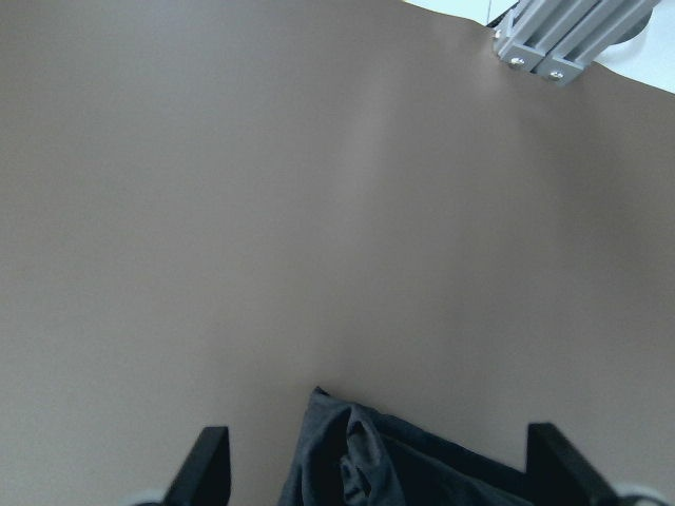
[INFO] distance from camera to pixel (533, 83): 36.7 cm
[INFO] pixel (460, 438) camera range: 29.0 cm
[INFO] viewer distance to pixel (314, 479): 24.6 cm
[INFO] pixel (462, 64) vs pixel (336, 239) farther: pixel (462, 64)
[INFO] pixel (291, 472) range from camera: 25.7 cm
[INFO] distance camera to pixel (140, 347): 26.5 cm
